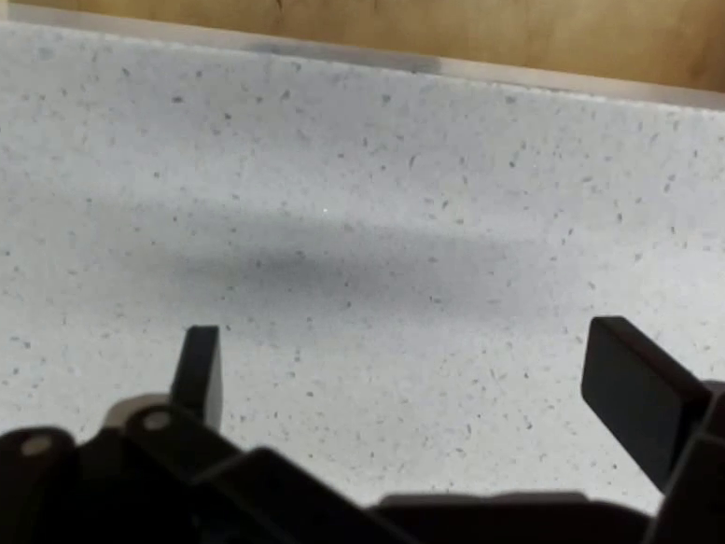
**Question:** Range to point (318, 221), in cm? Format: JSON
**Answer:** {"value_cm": 23.4}

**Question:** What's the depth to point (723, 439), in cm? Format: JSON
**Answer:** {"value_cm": 10.4}

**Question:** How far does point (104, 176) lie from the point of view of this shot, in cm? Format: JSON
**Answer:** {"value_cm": 22.1}

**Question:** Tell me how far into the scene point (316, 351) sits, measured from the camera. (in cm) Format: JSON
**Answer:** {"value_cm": 25.9}

